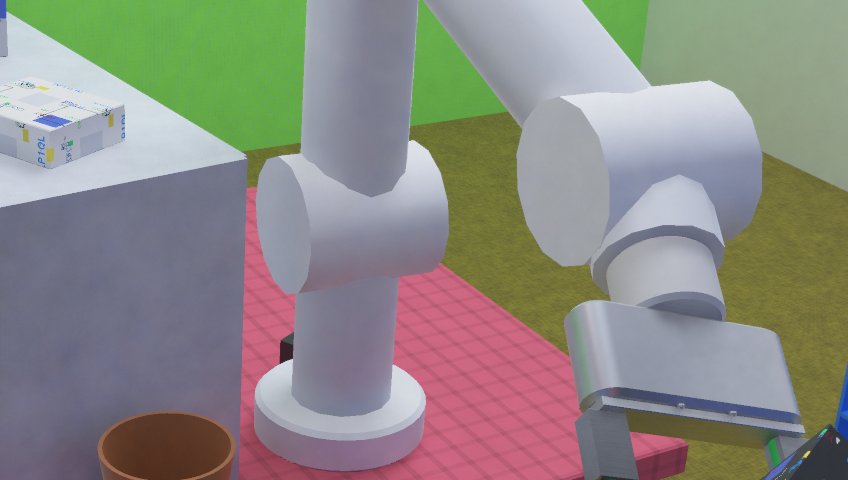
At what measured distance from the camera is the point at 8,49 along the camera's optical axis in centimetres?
124.2

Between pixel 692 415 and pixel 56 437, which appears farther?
pixel 56 437

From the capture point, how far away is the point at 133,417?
3.474 ft

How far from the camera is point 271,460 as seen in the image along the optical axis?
1.194 meters

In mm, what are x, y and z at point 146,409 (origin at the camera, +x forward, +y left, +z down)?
(1084, 195, 119)

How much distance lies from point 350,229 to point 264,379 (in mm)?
189

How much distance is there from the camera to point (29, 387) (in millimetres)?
1016

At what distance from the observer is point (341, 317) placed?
1.159m

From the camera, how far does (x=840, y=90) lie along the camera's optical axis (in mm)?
4074

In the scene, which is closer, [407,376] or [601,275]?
[601,275]

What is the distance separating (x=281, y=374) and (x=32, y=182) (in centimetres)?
32.3

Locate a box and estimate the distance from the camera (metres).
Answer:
(56, 122), 1.019 metres

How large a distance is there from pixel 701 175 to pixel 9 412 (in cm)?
47.2

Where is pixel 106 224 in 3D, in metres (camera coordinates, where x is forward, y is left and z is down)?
(1.007, 0.207, -0.010)

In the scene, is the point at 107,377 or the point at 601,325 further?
the point at 107,377

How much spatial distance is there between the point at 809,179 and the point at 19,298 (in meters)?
3.451

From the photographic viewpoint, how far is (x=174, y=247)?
41.25 inches

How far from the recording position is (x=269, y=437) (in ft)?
3.927
